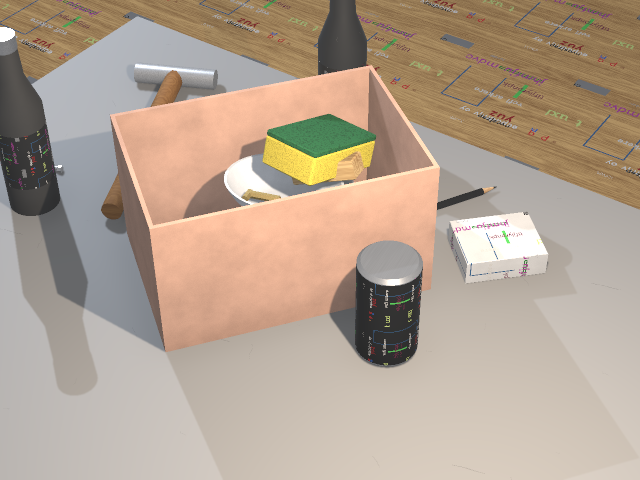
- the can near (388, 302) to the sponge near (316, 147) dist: 0.19 metres
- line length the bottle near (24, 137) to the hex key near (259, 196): 0.29 metres
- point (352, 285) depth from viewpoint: 1.29 metres
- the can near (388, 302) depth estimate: 1.18 metres
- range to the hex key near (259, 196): 1.29 metres
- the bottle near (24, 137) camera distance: 1.36 metres
